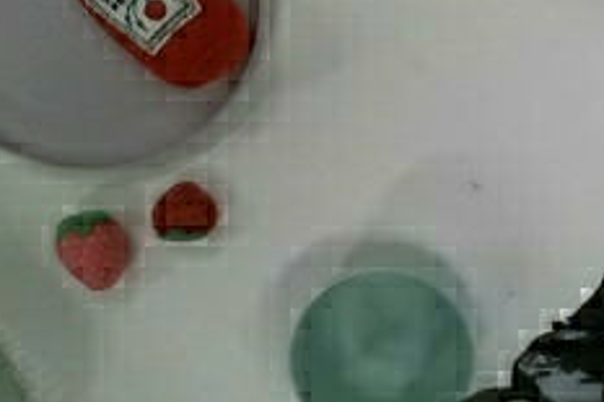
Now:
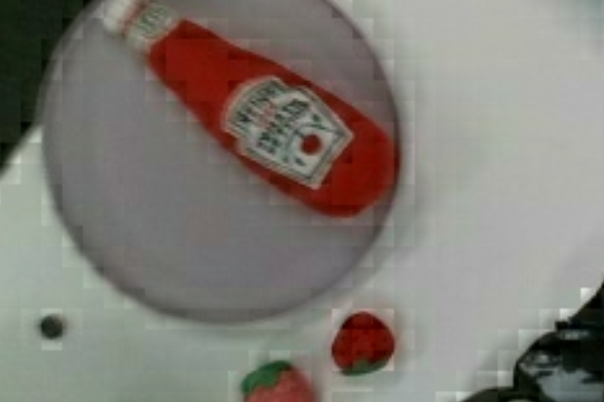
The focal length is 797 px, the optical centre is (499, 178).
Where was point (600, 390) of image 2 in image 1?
on the gripper
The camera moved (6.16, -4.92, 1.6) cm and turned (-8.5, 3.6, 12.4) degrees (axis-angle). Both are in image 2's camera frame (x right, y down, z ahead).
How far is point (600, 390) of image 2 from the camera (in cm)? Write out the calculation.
Same point in image 1: it moves with the camera, so can't triangulate
Depth: about 11.1 cm
